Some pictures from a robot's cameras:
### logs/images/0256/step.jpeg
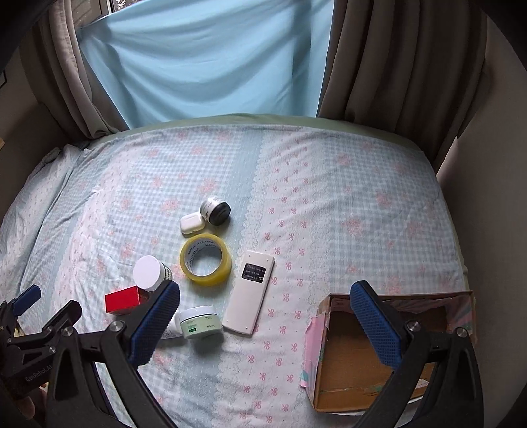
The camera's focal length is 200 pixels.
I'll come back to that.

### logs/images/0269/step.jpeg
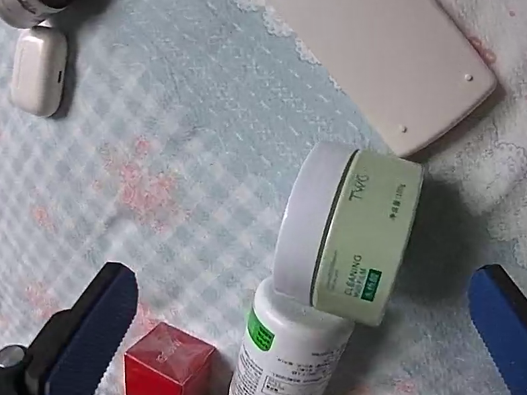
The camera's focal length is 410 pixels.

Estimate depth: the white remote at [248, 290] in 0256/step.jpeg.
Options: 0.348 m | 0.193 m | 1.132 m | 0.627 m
0.348 m

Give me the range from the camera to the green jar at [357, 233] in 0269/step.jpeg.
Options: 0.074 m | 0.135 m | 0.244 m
0.135 m

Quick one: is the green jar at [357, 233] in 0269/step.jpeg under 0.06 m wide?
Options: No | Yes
Yes

